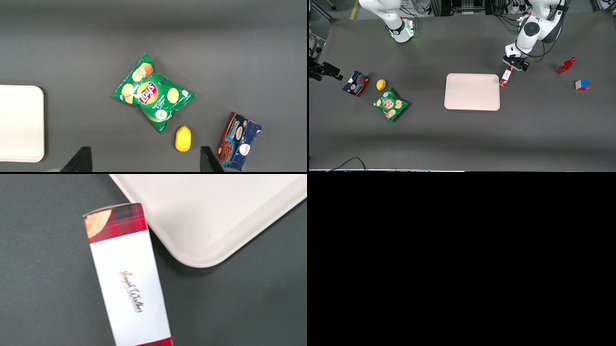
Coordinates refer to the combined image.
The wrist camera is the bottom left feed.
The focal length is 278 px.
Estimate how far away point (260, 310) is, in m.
0.26
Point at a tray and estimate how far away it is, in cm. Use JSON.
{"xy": [234, 184], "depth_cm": 24.7}
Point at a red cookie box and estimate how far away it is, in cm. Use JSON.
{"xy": [132, 327], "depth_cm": 18.4}
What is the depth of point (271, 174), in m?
0.24
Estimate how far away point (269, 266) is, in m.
0.25
